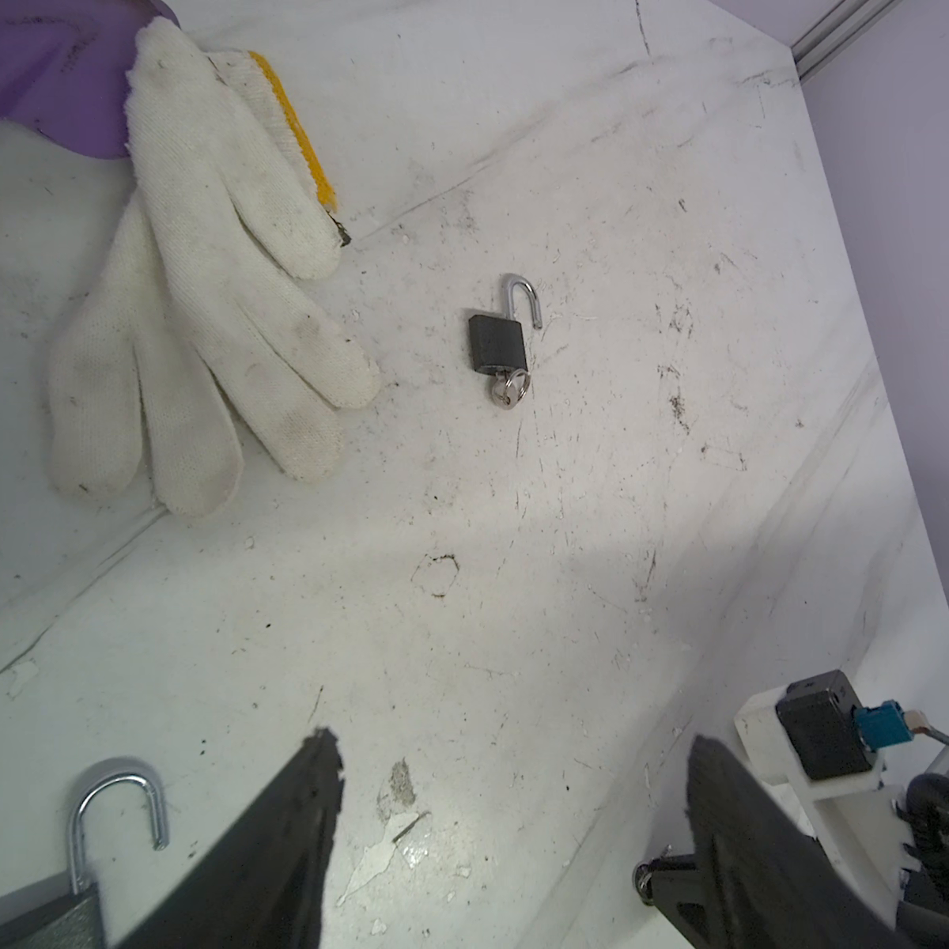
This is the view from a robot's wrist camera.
Prompt: Which of the white work glove at x=203, y=329 and the purple glove at x=39, y=73 sits nearer to my fingertips? Use a full sentence.
Response: Measured against the white work glove at x=203, y=329 and the purple glove at x=39, y=73, the gripper tips sit closer to the white work glove.

